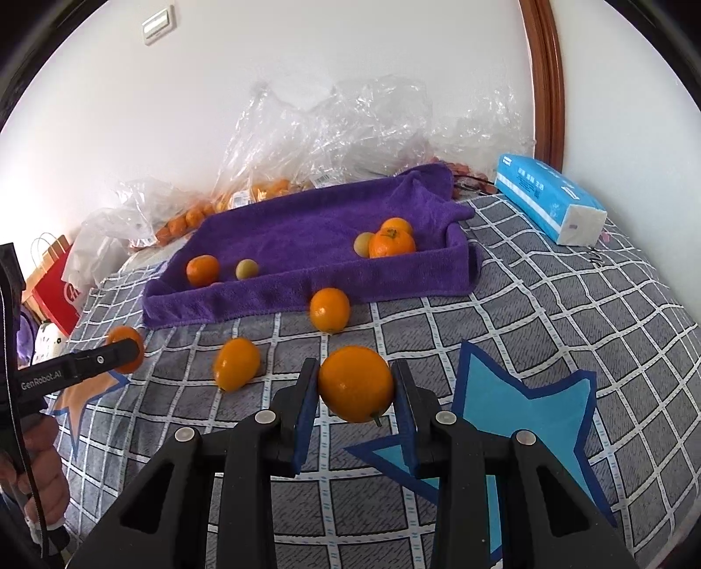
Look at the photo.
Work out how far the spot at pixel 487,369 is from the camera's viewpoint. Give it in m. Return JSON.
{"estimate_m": 0.16}
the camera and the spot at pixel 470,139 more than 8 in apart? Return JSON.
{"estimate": true}
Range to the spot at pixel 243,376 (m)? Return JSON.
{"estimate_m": 0.18}
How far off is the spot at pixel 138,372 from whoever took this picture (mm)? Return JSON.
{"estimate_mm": 199}
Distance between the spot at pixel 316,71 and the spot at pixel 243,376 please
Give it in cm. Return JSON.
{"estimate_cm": 52}
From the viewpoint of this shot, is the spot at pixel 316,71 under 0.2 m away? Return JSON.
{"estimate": false}
